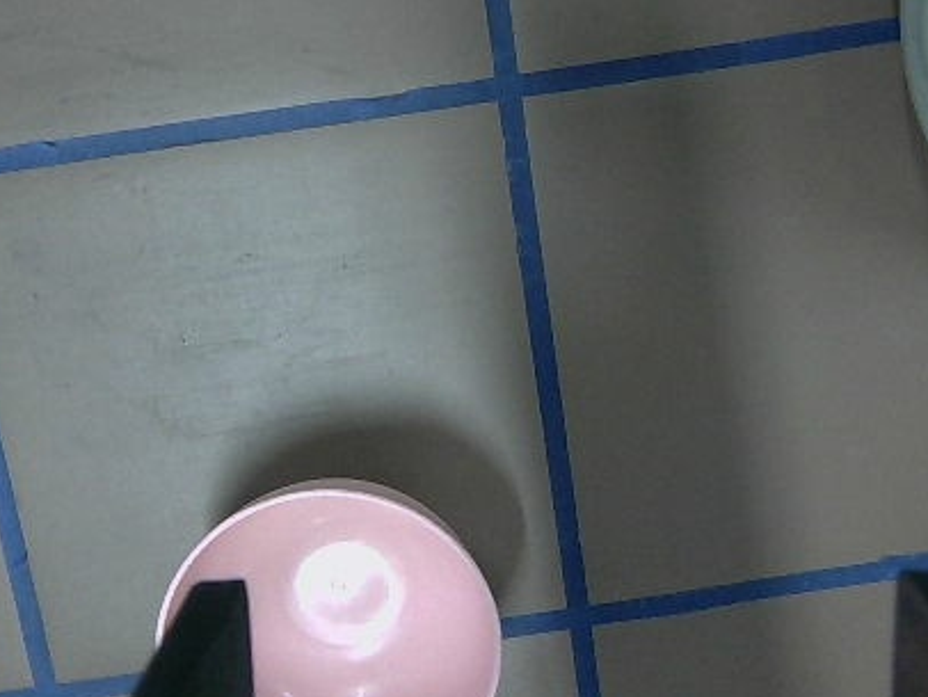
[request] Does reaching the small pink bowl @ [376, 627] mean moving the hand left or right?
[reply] Left
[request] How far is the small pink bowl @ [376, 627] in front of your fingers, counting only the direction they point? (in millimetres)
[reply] ~287mm
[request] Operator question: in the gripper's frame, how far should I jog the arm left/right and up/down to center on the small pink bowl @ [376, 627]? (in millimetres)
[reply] Left 59mm / down 151mm
